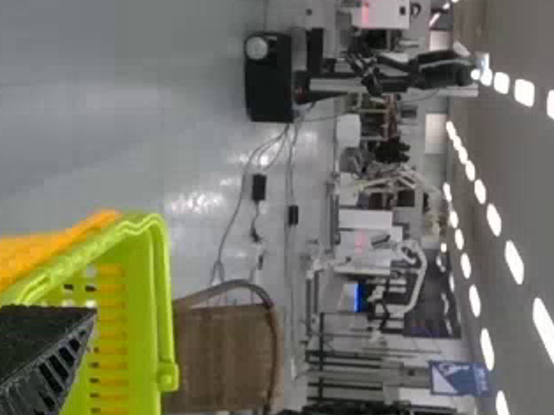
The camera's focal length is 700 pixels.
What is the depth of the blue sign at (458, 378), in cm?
714.5
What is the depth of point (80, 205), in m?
2.33
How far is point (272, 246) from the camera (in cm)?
574.2
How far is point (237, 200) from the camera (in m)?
4.53
